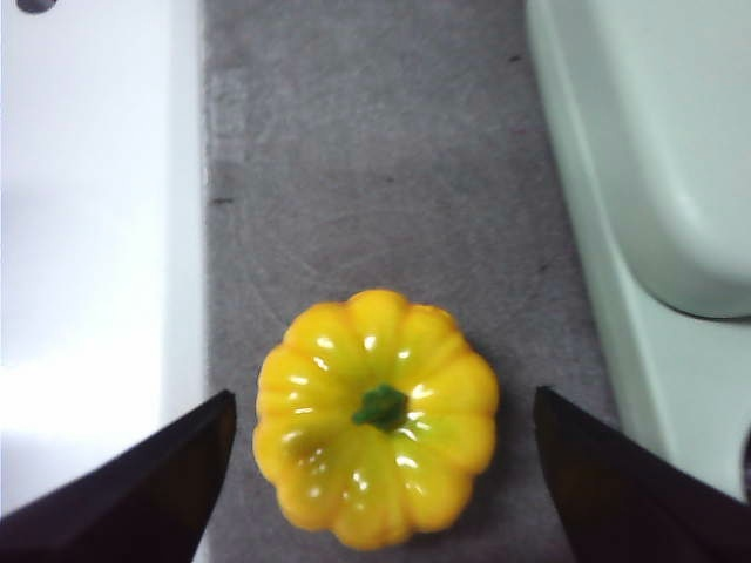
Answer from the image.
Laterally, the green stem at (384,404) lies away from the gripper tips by 0.1 cm left.
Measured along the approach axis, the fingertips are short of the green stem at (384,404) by 2.5 cm.
